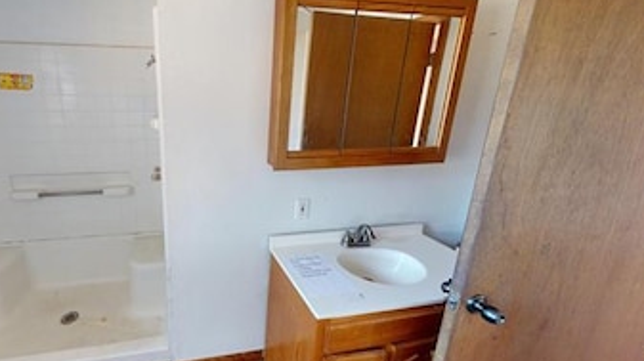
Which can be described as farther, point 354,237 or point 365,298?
point 354,237

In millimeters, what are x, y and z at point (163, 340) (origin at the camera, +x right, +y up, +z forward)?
(-859, -841, 1573)

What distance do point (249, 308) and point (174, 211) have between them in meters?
0.67

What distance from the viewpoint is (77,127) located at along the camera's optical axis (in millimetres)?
1800

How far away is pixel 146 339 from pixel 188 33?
1.58 meters

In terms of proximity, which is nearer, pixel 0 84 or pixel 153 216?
pixel 0 84

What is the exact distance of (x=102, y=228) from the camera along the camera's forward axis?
6.73ft

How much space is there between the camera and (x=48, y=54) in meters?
1.60

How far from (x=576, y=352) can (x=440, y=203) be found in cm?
80

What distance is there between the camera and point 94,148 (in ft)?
6.22

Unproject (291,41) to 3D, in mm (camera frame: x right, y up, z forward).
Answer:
(-158, 533, 1257)

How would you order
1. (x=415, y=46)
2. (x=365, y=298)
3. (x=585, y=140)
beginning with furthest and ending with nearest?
(x=415, y=46)
(x=365, y=298)
(x=585, y=140)

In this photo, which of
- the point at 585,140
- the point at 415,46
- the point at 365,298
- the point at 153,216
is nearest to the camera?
the point at 585,140

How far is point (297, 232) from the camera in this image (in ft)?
5.44

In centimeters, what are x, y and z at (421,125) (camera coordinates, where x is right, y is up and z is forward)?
(36, 26, 173)

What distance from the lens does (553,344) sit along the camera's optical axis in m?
1.33

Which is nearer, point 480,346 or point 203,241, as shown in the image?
point 480,346

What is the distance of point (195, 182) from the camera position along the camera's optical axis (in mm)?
1333

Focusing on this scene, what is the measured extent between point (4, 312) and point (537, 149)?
267 cm

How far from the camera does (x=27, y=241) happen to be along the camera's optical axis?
178 cm

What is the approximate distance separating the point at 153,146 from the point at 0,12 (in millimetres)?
1243

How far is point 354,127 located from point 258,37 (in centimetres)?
57

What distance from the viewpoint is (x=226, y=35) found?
122cm
